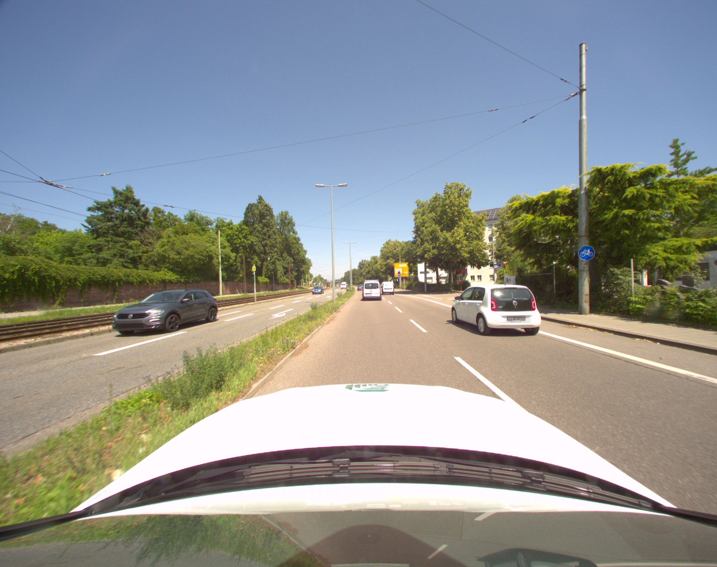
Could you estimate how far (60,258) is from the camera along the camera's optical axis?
58127 mm

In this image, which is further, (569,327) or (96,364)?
(569,327)

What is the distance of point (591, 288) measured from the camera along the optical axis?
11916 millimetres

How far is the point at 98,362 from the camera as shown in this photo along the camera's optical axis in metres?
5.77

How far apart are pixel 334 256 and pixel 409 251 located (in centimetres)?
2024

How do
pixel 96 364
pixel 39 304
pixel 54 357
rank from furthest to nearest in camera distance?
pixel 39 304
pixel 54 357
pixel 96 364

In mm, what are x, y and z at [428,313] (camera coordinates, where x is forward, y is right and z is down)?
(13334, 3238, 1558)

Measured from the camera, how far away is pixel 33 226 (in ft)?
256

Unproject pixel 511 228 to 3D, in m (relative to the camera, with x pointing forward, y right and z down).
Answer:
(15.20, 8.41, -2.96)

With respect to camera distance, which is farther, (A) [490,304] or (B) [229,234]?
(B) [229,234]

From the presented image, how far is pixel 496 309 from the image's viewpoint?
722 cm

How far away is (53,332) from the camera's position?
9957mm

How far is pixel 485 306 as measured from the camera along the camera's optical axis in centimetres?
770

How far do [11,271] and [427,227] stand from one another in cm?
3842

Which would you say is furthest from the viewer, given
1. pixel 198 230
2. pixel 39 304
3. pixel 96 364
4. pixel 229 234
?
pixel 198 230

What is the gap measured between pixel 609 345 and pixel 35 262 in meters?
31.1

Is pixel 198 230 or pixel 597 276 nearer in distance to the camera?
pixel 597 276

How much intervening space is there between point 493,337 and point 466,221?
3351 centimetres

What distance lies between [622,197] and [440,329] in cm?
868

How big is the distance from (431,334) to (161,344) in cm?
759

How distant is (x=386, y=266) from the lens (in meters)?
69.9

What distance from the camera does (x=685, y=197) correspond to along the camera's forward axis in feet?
34.7

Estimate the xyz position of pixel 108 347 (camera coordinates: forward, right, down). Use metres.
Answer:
(7.36, -7.01, 1.78)
